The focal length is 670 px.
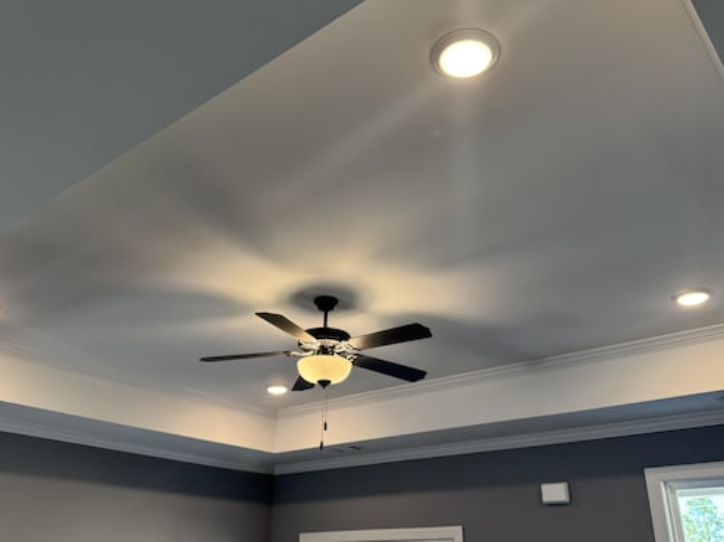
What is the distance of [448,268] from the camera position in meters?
3.03

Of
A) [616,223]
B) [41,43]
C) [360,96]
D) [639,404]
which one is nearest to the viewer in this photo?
[41,43]

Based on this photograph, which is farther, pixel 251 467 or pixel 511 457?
pixel 251 467

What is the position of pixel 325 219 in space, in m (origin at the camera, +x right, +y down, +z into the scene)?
(-0.14, -0.20, 2.63)

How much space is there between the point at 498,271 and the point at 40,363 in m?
2.94

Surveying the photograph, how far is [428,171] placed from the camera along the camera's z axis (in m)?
2.29

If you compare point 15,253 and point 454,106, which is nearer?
point 454,106

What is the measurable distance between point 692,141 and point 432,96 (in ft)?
2.88

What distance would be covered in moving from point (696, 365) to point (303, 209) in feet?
8.47

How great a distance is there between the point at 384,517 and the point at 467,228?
353 centimetres

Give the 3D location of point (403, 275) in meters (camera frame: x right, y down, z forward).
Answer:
(0.19, 0.02, 3.11)

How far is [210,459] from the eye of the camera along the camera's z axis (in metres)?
5.80

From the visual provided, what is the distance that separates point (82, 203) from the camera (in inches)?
98.2

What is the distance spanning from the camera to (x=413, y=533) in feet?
17.1

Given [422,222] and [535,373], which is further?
[535,373]

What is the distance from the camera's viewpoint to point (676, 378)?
3.84m

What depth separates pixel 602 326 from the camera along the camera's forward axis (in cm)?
373

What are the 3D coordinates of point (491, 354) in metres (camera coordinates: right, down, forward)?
(0.81, 0.52, 4.18)

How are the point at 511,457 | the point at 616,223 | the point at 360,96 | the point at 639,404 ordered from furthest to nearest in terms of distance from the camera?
the point at 511,457, the point at 639,404, the point at 616,223, the point at 360,96

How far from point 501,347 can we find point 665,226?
1590 mm

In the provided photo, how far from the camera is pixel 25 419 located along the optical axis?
4.49m

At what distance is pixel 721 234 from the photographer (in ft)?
8.88

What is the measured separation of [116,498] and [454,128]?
4256mm
